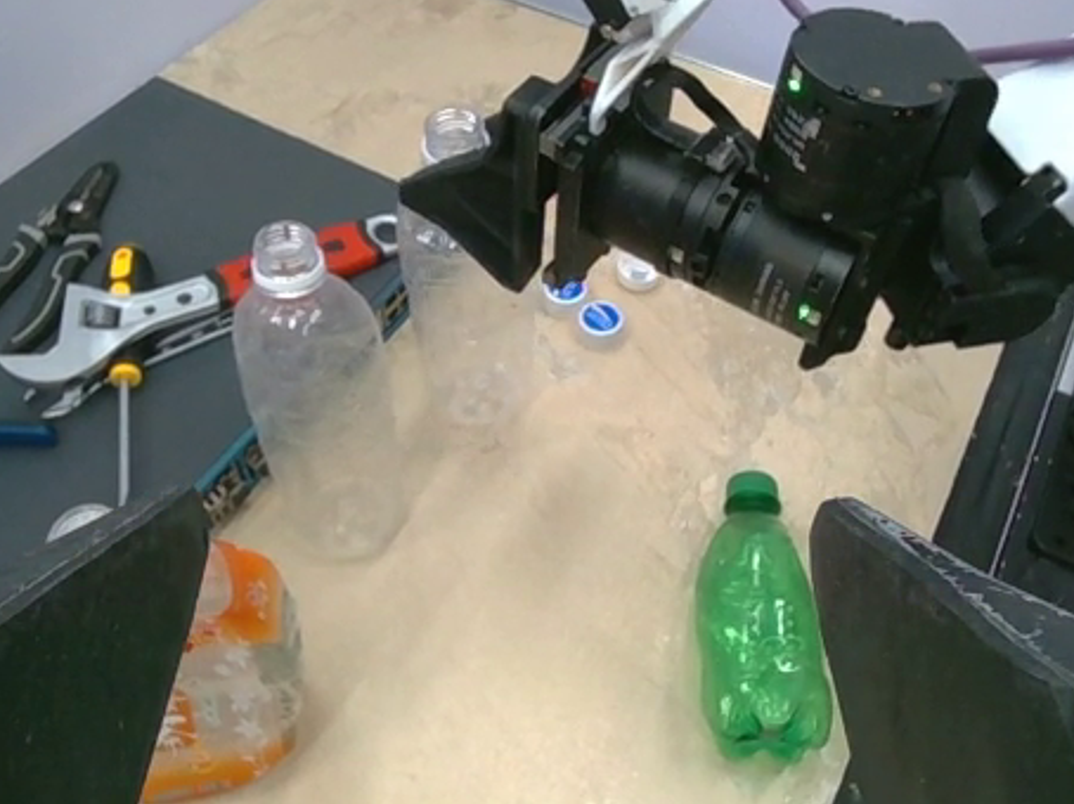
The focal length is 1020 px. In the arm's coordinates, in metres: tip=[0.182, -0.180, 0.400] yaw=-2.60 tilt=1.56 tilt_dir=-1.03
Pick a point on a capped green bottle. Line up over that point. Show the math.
Capped green bottle: pixel (760, 625)
Where the gripper would land: below the image
Error right in the image ≈ 0.115 m
Error up in the image ≈ 0.152 m
Image right, in the arm's axes = (cos(yaw), sin(yaw)) = (cos(-2.60), sin(-2.60)) = (-0.857, -0.516)
Image up, in the arm's axes = (-sin(yaw), cos(yaw)) = (0.516, -0.857)
Move = error right × image right + error up × image up = 0.115 × (-0.857, -0.516) + 0.152 × (0.516, -0.857) = (-0.020, -0.190) m
Goal = tip + move = (0.182, -0.180) + (-0.020, -0.190) = (0.162, -0.370) m
Length of the move = √((-0.020)² + (-0.190)²) = 0.191 m
Lined up to begin with (within 0.02 m)? 0.191 ≥ 0.02, so no
